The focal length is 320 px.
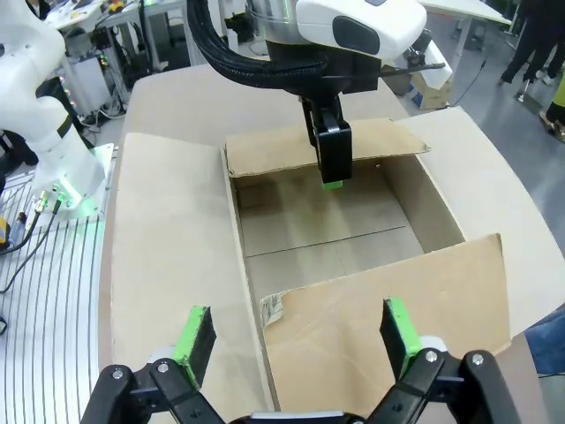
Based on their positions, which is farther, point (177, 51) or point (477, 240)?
point (177, 51)

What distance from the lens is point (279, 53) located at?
0.684 ft

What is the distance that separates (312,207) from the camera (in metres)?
0.476

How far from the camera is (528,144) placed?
1.779m

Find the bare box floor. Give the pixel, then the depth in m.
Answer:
(327, 230), 0.454 m

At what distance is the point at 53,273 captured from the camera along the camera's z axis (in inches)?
21.91

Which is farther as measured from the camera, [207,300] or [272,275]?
[272,275]

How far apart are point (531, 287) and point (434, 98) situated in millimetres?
1903

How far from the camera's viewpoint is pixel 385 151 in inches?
13.59

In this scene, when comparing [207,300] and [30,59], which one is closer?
[207,300]

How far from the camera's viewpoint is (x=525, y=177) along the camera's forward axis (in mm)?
1605

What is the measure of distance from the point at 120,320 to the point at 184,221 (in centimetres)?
12.8

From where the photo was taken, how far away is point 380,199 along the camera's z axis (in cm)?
48.4

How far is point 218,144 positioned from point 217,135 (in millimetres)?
25

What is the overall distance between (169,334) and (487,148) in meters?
0.468

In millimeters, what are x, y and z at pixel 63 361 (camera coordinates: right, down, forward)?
(-414, 267, 457)

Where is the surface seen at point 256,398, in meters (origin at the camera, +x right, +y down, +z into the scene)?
(-0.023, 0.153, 0.243)

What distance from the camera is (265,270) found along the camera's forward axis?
16.46 inches
